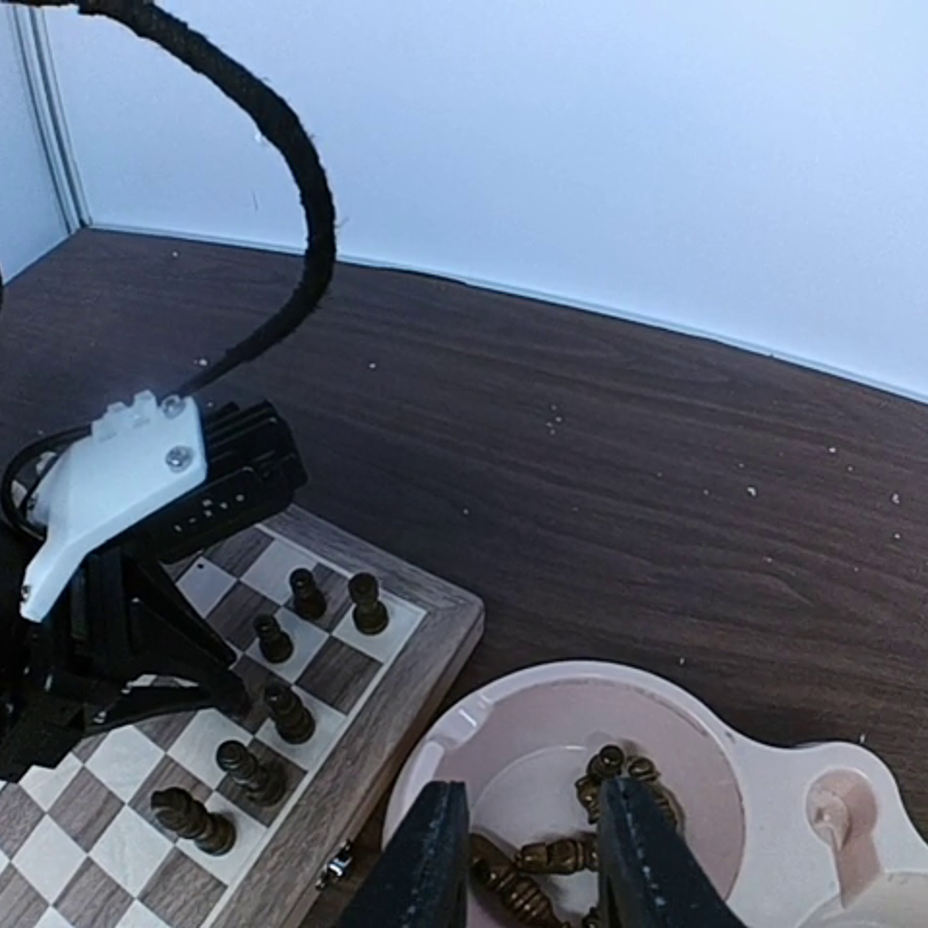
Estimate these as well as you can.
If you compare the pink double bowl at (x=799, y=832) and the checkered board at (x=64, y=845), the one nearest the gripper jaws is the pink double bowl.
